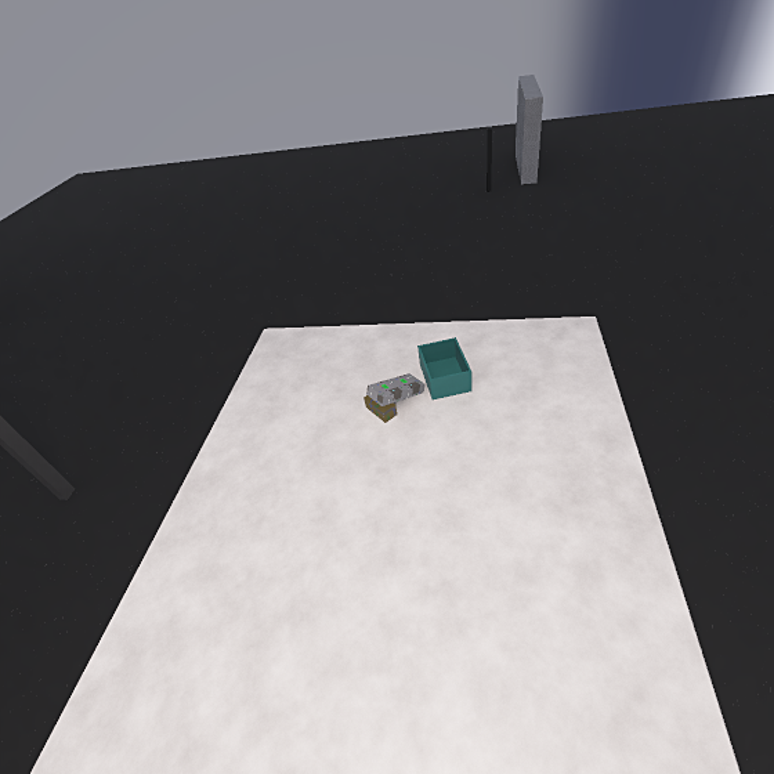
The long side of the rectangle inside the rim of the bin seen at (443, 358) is 12.1 centimetres.
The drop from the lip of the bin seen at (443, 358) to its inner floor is 5.7 centimetres.
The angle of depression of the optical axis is 43°.
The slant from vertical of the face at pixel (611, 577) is 90°.
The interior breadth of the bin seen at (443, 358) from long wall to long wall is 8.6 centimetres.
